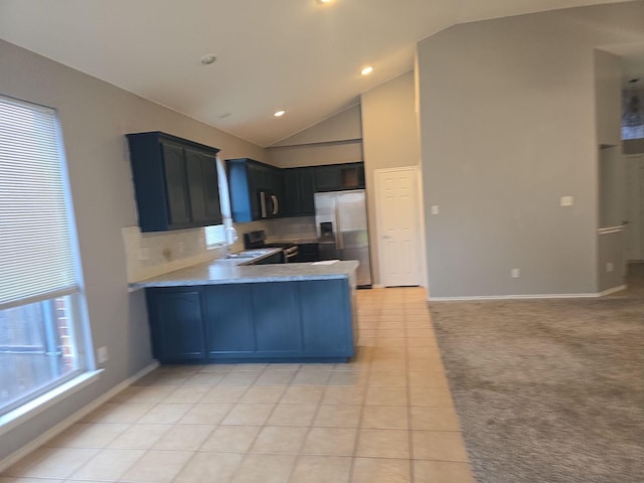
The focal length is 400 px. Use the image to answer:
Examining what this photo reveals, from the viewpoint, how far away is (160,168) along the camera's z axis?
357 centimetres

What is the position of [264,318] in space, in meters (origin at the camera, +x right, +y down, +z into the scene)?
(-0.53, 0.71, 3.64)

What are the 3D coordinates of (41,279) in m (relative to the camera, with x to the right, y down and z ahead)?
(-1.91, 0.26, 2.70)

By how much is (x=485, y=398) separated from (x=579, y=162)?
12.4 feet

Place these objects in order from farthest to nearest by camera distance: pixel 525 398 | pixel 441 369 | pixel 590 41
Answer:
pixel 590 41
pixel 441 369
pixel 525 398

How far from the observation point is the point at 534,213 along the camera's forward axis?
17.1 feet

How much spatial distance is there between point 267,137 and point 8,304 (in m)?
4.94

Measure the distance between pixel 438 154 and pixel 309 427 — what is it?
13.4 feet

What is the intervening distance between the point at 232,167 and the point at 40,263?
3.18 m

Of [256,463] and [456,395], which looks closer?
[256,463]

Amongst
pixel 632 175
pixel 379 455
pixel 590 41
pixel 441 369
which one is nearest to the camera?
pixel 379 455

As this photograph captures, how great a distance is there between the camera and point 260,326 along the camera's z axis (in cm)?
365

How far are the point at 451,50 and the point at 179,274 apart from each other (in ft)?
14.5

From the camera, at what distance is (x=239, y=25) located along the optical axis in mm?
3238

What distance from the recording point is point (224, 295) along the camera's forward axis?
3682 millimetres

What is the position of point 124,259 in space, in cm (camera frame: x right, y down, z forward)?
(-172, 15, 344)

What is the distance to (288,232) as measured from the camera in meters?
7.48

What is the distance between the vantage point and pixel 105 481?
2154mm

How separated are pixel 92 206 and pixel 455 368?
126 inches

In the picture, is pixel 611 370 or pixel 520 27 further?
pixel 520 27

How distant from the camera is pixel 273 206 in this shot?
21.1 ft

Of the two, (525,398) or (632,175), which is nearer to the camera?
(525,398)

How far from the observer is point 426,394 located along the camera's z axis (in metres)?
2.88
